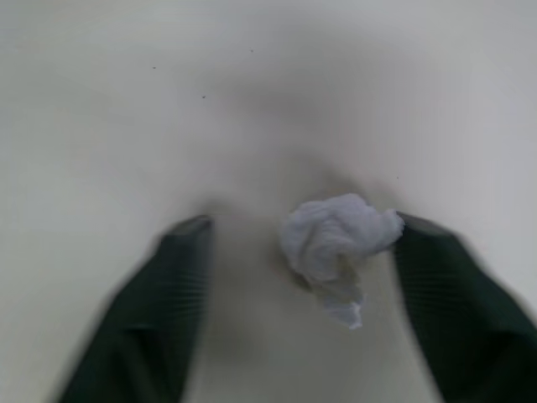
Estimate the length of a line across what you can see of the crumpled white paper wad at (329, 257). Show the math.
True size: about 3.2 cm
Edges: (313, 292), (358, 195)
Apparent size = sqrt((358 - 313)^2 + (292 - 195)^2) = 107 px
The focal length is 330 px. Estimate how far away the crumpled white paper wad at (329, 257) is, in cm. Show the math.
Distance from the camera = focal length * true size / apparent size = 330 * 3.2 / 107 = 9.9 cm
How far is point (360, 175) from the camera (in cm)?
11.8
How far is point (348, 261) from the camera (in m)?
0.09
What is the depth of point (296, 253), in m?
0.10
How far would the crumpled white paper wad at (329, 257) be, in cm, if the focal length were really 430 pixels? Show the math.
Distance from the camera = focal length * true size / apparent size = 430 * 3.2 / 107 = 12.9 cm
